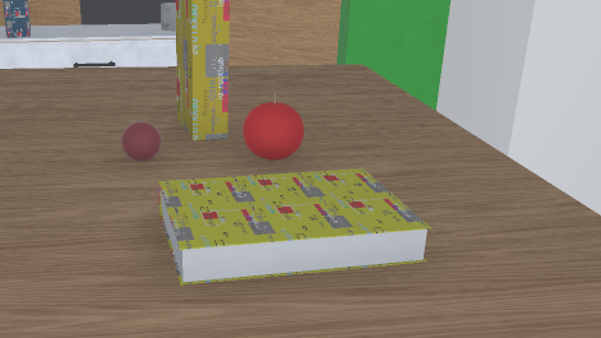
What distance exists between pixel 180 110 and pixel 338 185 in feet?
0.971

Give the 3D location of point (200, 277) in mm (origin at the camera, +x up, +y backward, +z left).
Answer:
(-72, -439, 66)

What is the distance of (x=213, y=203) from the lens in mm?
497

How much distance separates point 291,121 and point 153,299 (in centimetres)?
28.1

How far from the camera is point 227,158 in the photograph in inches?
26.50

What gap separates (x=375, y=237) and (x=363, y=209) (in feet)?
0.121

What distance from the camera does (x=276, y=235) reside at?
1.486 feet

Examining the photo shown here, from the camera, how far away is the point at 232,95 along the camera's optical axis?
92.0 cm

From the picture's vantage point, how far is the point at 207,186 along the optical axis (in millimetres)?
528

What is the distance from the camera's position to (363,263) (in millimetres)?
475

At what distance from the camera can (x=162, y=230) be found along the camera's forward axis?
0.510m

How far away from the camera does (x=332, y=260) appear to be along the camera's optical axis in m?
0.467

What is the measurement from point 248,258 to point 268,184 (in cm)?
10.6

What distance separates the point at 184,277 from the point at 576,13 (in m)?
1.357

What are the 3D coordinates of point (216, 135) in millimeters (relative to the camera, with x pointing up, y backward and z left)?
(36, -728, 93)

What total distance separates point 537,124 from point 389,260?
1.244 metres

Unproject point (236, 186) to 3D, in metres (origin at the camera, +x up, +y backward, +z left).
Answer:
(-0.014, -0.531, 0.051)

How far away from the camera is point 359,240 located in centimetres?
46.7
